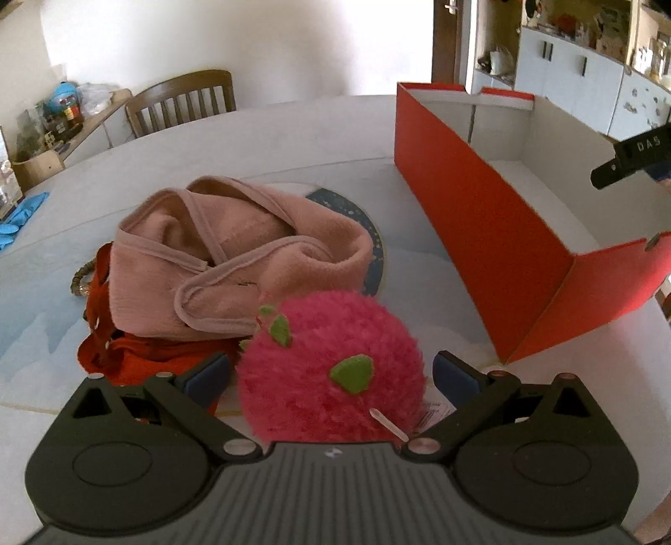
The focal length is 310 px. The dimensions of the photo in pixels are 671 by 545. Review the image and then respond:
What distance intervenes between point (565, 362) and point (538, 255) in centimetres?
12.7

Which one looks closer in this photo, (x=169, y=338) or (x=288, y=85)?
(x=169, y=338)

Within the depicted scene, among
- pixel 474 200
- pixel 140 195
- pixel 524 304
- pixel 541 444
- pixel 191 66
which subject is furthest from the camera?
pixel 191 66

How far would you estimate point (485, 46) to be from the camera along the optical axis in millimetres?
2061

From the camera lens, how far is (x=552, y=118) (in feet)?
0.932

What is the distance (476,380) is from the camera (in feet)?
0.313

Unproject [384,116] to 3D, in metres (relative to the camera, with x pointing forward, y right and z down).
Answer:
(0.501, 0.090, -0.288)

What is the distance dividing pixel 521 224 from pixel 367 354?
0.108 metres

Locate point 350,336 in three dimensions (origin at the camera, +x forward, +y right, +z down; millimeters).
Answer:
(134, 7, 25)

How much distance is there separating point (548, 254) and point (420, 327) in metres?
0.122

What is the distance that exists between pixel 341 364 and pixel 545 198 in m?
0.348

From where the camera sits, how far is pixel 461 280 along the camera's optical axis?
257 millimetres

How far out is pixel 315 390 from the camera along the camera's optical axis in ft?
0.402

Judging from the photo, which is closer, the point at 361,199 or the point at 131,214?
the point at 131,214

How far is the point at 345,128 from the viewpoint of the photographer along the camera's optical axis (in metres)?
0.471

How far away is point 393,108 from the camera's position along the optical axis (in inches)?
20.63

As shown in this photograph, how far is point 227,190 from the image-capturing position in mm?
221

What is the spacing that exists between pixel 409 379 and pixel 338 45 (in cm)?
128.8

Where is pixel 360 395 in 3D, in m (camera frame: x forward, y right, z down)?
(0.121, 0.011, 0.047)

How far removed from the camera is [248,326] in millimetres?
179

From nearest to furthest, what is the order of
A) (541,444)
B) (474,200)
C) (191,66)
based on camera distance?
(541,444)
(474,200)
(191,66)

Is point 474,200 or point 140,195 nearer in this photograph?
point 474,200

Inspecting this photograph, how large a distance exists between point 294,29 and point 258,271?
119.0 cm
